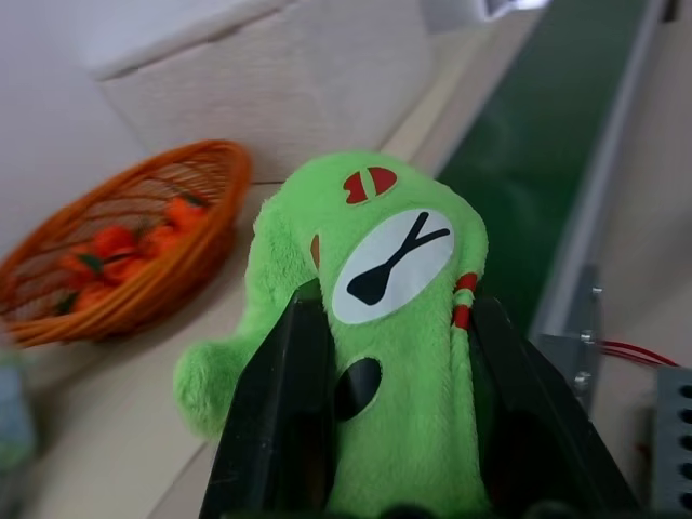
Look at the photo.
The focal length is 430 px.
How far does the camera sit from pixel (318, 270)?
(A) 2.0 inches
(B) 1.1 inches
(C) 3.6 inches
C
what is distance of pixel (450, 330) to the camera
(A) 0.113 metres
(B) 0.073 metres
B
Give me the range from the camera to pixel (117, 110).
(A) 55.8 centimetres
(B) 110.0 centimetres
A
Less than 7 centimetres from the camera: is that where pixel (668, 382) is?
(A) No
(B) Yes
A
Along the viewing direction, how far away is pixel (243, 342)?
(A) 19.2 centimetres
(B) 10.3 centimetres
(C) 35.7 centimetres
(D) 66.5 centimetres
B
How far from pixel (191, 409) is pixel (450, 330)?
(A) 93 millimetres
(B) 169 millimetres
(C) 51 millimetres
C
